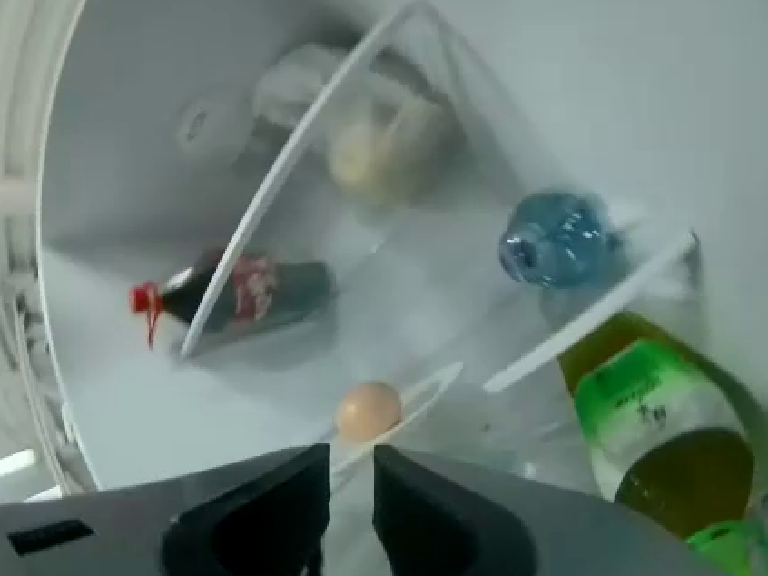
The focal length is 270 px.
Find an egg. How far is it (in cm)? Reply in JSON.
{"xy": [369, 411], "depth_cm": 21.3}
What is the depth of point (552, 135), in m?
0.132
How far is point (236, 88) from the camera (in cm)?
26.2
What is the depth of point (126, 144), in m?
0.237
